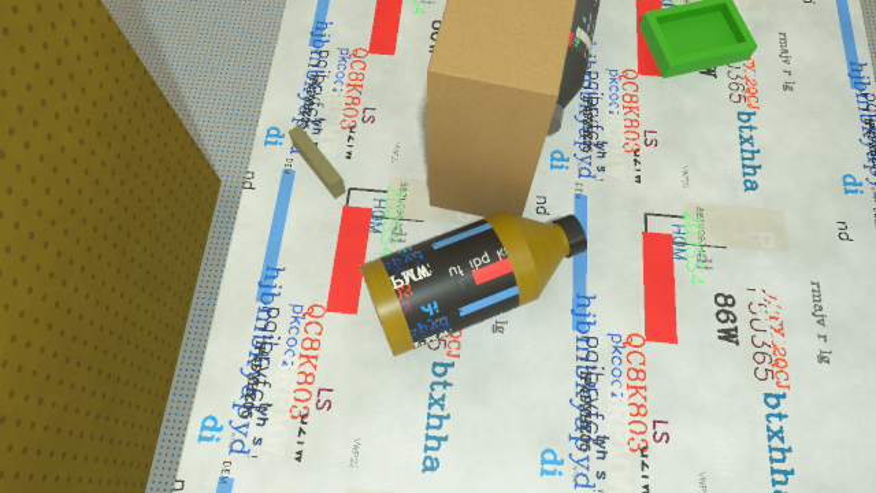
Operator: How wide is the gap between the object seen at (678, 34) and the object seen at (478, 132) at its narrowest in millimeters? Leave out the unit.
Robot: 136
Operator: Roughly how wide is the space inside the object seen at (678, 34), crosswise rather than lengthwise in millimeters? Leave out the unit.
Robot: 45
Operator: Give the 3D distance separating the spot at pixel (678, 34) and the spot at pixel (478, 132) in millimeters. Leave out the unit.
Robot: 284
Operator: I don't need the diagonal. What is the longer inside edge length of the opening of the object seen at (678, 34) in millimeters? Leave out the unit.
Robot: 68
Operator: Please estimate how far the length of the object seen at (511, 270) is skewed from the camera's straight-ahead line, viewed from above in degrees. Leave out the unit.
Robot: 67
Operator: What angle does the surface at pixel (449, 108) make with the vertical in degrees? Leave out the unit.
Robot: 0
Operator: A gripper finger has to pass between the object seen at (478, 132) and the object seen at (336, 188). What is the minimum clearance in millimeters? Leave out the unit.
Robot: 70
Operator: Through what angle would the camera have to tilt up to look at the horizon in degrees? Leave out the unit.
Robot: 68
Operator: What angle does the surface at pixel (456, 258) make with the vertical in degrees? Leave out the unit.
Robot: 83
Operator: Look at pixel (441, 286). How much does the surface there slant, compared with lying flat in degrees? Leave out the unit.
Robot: 18
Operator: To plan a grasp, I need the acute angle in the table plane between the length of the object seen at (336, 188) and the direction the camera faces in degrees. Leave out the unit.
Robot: 38
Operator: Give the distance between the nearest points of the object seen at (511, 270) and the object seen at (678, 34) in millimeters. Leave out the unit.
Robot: 182
